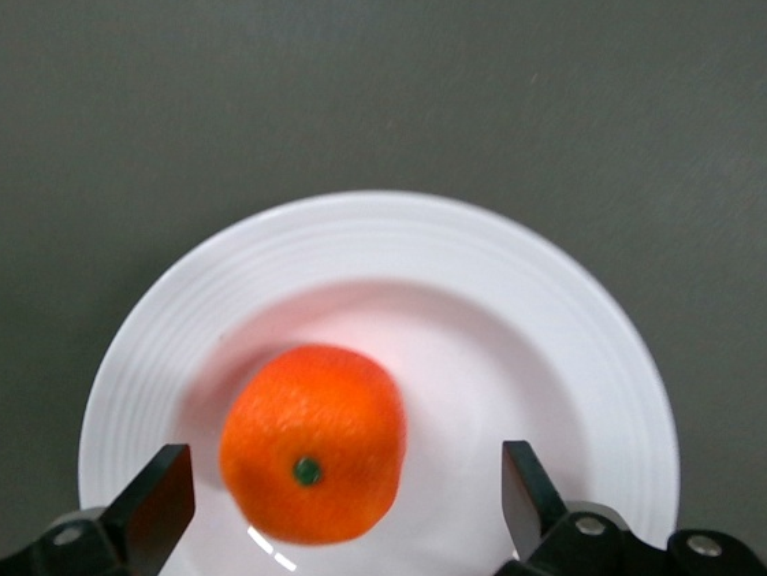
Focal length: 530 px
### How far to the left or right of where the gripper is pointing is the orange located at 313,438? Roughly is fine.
left by 12 millimeters

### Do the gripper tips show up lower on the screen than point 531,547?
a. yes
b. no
b

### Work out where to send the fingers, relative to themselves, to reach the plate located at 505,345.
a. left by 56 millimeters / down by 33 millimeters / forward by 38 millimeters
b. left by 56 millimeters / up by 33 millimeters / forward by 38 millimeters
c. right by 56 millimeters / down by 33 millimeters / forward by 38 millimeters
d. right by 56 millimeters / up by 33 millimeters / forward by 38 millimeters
d

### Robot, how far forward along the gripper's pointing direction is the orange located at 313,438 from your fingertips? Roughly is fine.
6 millimeters

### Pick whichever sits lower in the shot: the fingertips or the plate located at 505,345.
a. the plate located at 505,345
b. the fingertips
b

